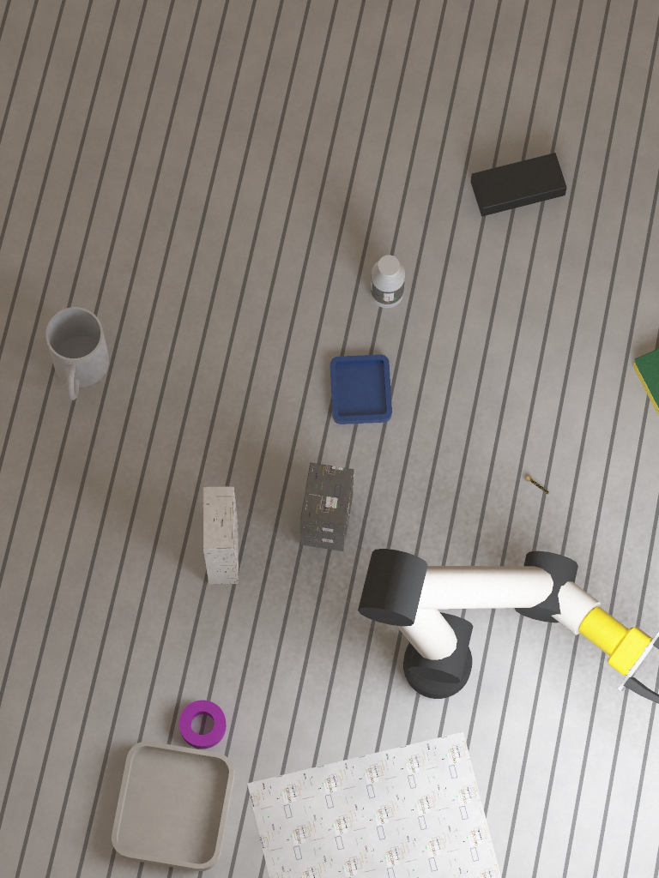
What is the depth value of the mug at (77,348)?
A) 3.60 m
B) 7.06 m
A)
How distant is the bottle at (387,282) from the box at (326,507)?
A) 0.78 m
B) 0.35 m
C) 0.52 m
B)
Please tell me the depth of the bottle at (387,282) as seen from the camera.
A) 6.62 m
B) 1.90 m
C) 3.55 m
C)
depth of the box at (326,507)
A) 3.41 m
B) 4.86 m
A)
For this image, is the spot at pixel (344,383) less than 8 m away from the camera?
A) Yes
B) No
A)
Camera distance of the spot at pixel (83,375)?
A) 1.74 m
B) 1.22 m
C) 3.54 m
D) 2.49 m
C)
